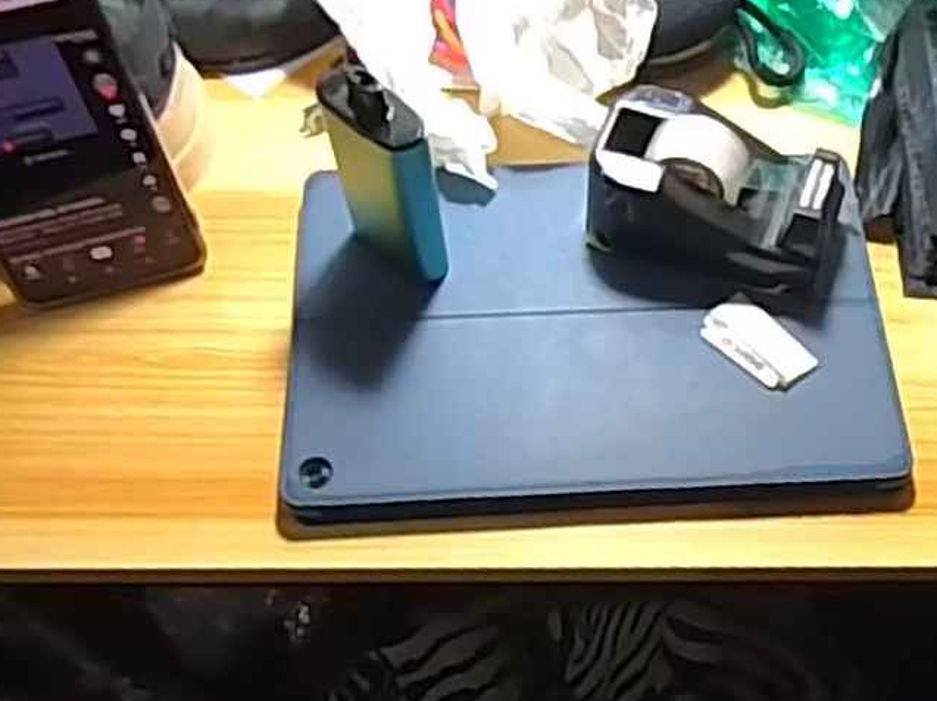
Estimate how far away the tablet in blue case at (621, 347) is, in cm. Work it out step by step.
Endpoints: (288, 363), (886, 335)
Real size ~ 24.8 cm
Size in the image = sqrt((886 - 288)**2 + (363 - 335)**2) = 599 px
Focal length ~ 1050 px
Distance = focal length * real size / size in the image = 1050 * 24.8 / 599 = 43.5 cm
